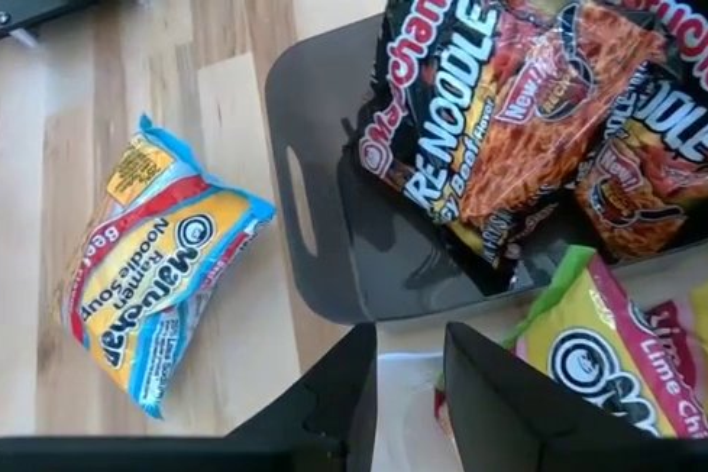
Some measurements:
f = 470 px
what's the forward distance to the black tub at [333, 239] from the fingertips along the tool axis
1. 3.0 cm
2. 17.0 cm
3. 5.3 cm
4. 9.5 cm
2

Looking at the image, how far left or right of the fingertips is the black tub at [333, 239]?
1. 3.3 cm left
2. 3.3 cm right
1

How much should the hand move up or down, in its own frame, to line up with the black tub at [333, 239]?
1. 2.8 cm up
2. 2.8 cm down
2

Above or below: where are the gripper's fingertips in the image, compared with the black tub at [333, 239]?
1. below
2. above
1

